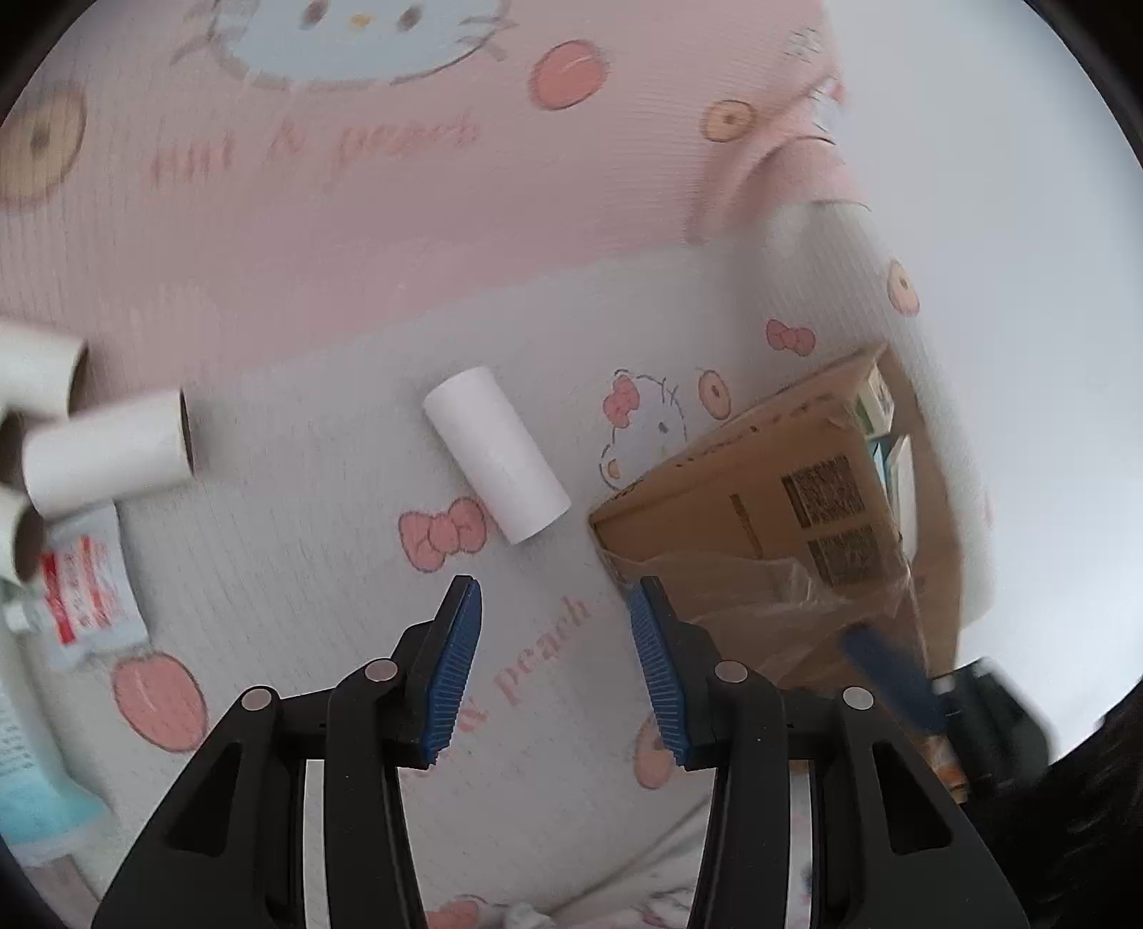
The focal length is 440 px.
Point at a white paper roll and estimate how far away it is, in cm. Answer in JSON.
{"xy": [470, 411], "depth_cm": 24.4}
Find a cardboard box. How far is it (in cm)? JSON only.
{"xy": [784, 482], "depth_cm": 18.5}
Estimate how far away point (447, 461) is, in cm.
26.4
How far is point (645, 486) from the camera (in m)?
0.260
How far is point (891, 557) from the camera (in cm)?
15.2
